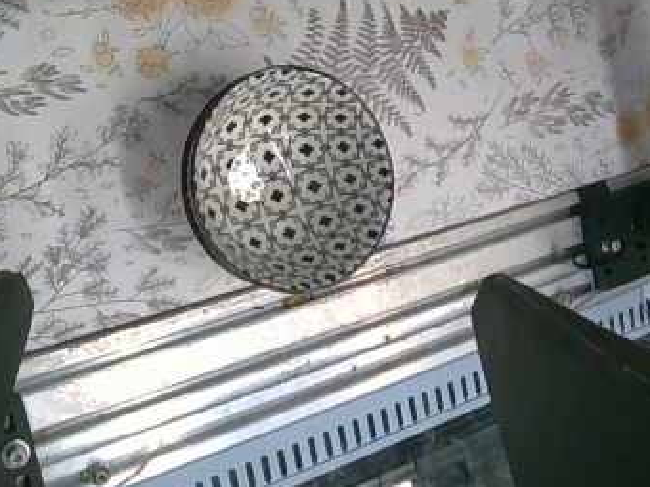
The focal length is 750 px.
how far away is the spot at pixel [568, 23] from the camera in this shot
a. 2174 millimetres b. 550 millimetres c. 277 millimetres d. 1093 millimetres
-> b
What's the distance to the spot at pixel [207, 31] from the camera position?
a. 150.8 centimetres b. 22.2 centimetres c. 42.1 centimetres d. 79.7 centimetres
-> c
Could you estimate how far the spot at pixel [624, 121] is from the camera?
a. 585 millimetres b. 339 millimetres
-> a
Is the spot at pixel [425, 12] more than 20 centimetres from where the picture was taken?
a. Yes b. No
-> a
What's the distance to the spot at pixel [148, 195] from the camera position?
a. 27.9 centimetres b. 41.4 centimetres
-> b
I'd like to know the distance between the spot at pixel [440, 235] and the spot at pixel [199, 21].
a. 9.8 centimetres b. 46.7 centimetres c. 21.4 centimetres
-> c
